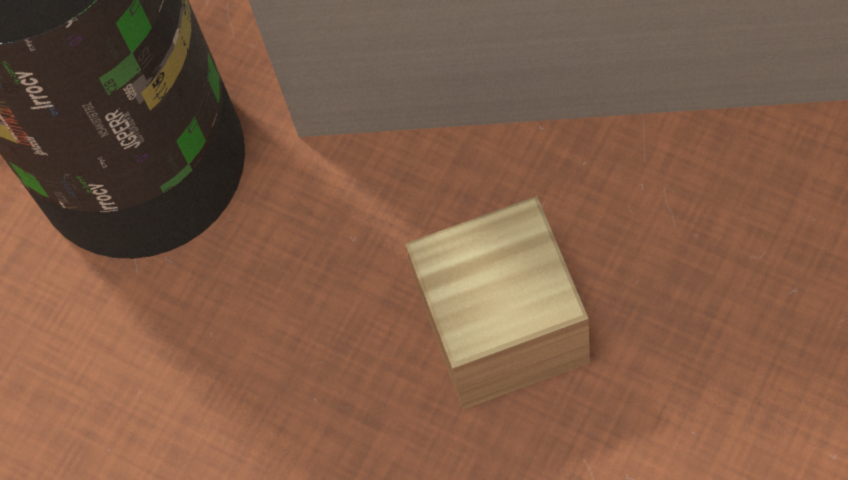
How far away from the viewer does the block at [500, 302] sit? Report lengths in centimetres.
53.6cm
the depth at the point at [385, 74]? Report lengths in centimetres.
57.5cm
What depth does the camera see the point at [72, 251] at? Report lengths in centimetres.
60.6cm
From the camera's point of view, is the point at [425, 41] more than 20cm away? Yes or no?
yes
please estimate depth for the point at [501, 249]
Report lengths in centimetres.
54.3cm
